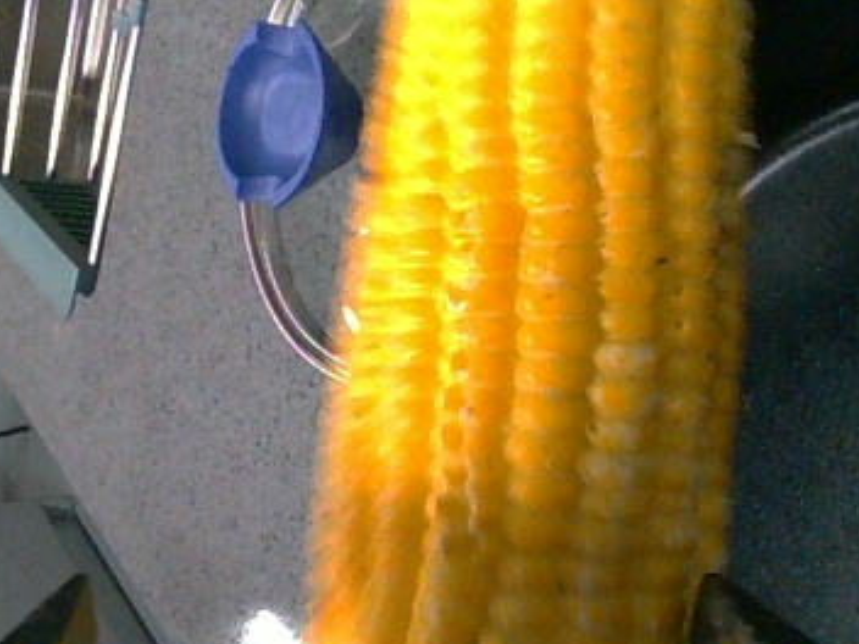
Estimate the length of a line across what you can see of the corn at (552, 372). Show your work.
Real size ≈ 4.5 cm
Opposite edges: (347, 356), (736, 388)
Size in the image = √((736 - 347)² + (388 - 356)²) = 390 px
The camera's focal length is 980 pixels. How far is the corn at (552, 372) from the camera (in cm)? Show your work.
Depth = focal length · real size / size in the image = 980 · 4.5 / 390 = 11.3 cm
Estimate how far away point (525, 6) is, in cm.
11.3
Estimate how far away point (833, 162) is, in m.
0.20
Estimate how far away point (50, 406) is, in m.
0.60
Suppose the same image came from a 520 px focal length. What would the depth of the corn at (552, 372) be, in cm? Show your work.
Depth = focal length · real size / size in the image = 520 · 4.5 / 390 = 6.0 cm
